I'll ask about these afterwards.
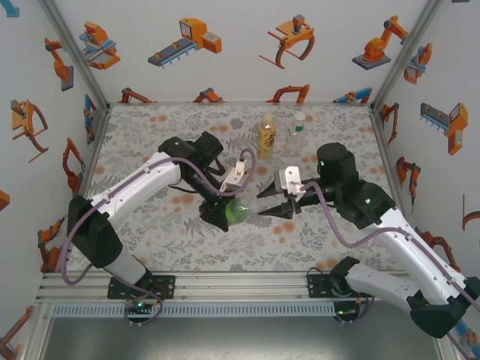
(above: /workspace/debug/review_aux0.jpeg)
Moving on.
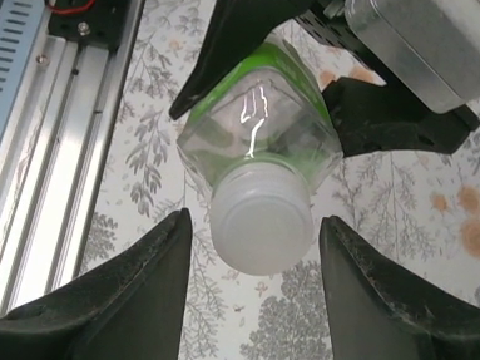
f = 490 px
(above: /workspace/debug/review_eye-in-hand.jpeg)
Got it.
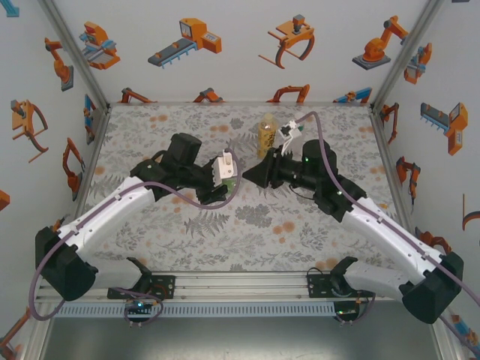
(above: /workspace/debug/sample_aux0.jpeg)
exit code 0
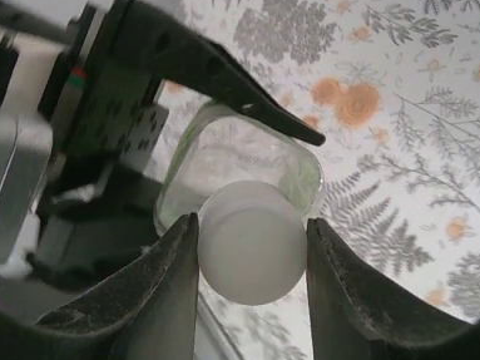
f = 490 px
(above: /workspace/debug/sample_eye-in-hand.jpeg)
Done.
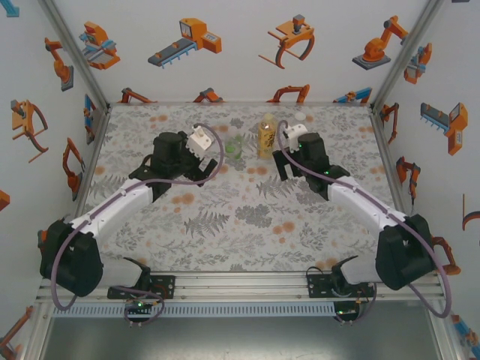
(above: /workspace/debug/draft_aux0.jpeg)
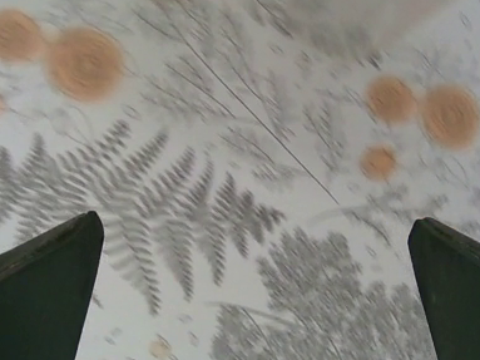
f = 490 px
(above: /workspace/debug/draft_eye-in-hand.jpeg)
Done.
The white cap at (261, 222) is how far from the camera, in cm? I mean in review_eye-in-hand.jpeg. It's roughly 14.8 cm from the lens.
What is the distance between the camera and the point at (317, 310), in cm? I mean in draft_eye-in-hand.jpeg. 28.2 cm or so.
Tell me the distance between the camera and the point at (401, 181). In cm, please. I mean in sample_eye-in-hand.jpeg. Its depth is about 41.8 cm.
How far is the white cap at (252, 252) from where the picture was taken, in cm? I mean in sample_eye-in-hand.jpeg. 13.6 cm, roughly.
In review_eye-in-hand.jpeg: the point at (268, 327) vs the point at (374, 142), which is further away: the point at (268, 327)
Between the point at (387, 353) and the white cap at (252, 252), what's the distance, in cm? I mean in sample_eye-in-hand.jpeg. 8.1 cm
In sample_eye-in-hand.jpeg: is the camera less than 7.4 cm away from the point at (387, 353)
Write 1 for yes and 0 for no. 1
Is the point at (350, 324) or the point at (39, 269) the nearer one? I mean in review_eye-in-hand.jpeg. Going with the point at (350, 324).
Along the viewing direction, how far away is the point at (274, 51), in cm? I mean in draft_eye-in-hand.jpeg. 28.3 cm, roughly.
